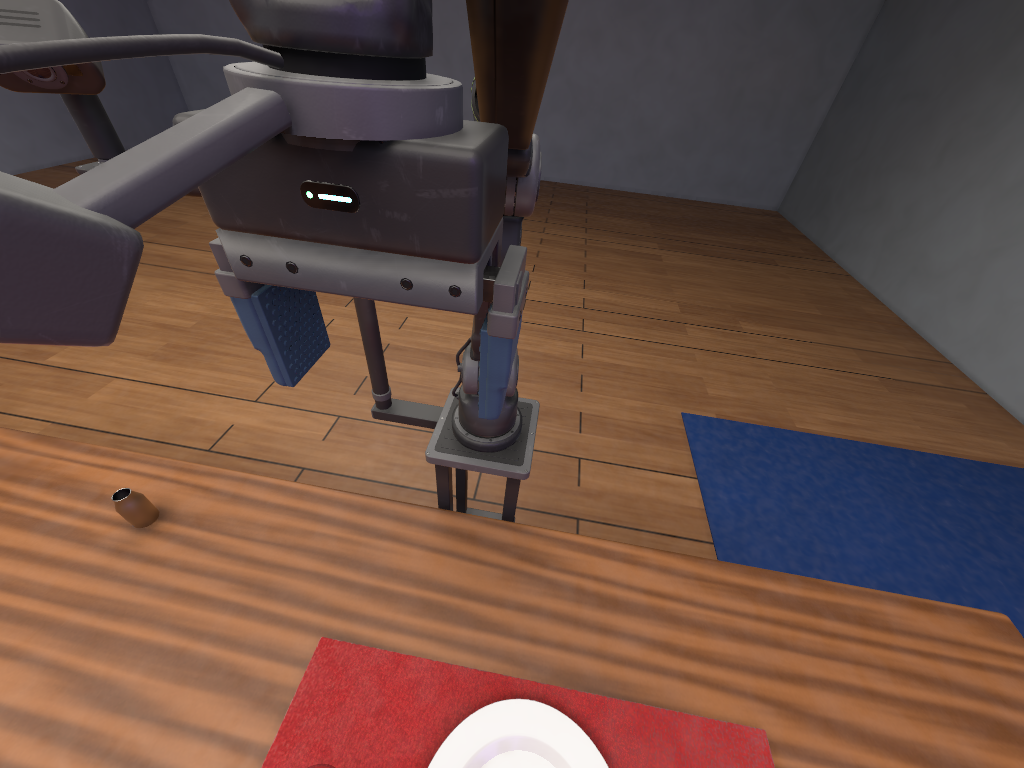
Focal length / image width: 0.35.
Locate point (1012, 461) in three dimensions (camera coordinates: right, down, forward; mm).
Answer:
(2691, 417, 2085)

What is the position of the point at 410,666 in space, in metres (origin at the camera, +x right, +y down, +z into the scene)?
(-0.149, 0.415, 0.570)

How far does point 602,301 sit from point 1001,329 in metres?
2.54

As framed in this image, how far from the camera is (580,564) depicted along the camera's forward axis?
71.1 cm

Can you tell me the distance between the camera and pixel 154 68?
516.4 cm

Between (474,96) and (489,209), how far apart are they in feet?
0.71

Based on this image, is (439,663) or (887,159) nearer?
(439,663)

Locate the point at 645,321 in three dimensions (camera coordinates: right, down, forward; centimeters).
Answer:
(98.6, -46.2, 286.4)

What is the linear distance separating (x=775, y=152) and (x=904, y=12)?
1437 mm

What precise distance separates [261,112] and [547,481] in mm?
1740

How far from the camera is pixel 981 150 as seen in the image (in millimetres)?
2822

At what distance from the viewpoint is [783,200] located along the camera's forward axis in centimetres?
528.1

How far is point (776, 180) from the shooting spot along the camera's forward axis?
516.5 cm

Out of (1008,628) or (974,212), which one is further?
(974,212)

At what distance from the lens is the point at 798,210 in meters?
4.91

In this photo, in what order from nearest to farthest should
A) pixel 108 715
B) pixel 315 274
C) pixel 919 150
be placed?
pixel 315 274, pixel 108 715, pixel 919 150

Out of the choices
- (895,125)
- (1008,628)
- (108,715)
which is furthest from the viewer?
(895,125)

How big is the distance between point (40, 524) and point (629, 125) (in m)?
6.11

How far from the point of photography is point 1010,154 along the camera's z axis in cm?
263.0

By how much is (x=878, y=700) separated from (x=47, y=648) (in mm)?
1233

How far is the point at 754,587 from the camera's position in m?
0.71

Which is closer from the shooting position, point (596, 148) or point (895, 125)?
point (895, 125)

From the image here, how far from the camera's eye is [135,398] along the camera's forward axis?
1908 mm
